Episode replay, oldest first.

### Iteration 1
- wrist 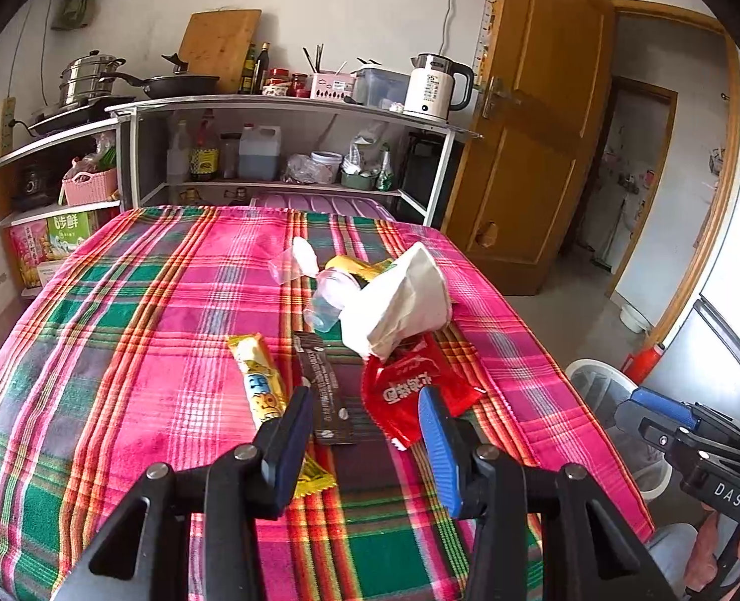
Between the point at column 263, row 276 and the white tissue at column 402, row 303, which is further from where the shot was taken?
point at column 263, row 276
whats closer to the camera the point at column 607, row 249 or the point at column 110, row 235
point at column 110, row 235
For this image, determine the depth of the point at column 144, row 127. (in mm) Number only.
663
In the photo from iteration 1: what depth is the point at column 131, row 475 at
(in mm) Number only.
114

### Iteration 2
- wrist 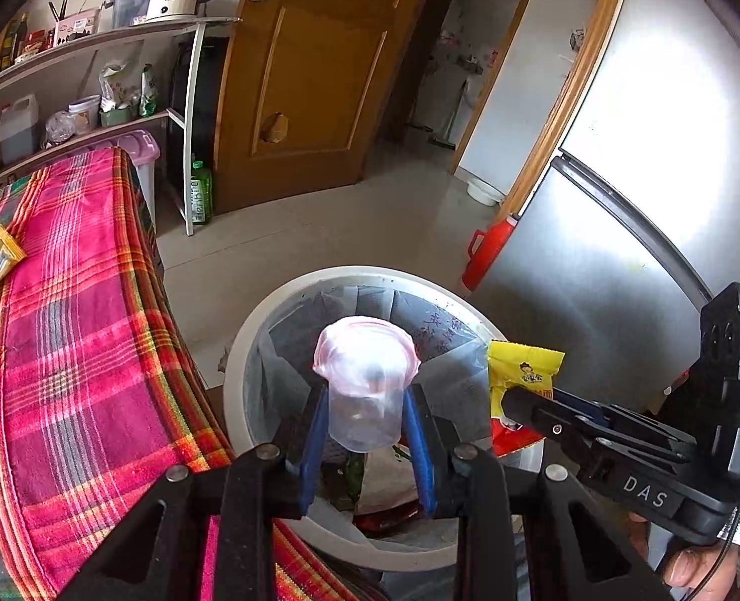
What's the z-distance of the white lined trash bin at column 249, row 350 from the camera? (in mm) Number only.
184
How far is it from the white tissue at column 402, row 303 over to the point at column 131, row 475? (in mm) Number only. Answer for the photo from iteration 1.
215
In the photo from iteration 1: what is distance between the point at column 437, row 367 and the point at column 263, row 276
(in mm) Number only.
201
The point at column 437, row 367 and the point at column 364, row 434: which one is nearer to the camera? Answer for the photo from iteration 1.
point at column 364, row 434
